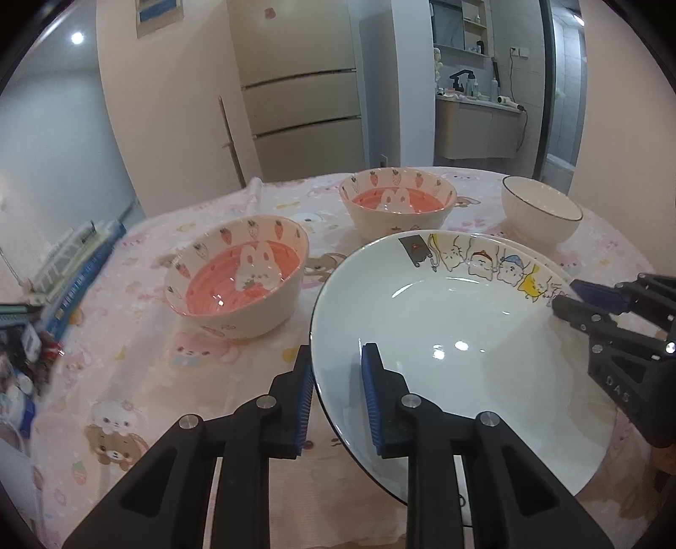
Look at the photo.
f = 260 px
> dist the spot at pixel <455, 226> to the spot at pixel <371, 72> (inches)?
60.5 in.
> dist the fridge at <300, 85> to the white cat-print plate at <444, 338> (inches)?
46.1 in.
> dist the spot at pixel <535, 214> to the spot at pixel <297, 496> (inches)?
12.7 in.
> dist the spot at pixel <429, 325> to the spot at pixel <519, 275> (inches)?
3.7 in.
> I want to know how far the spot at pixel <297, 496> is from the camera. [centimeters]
11.4 cm.
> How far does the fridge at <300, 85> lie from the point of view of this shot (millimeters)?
873 mm.
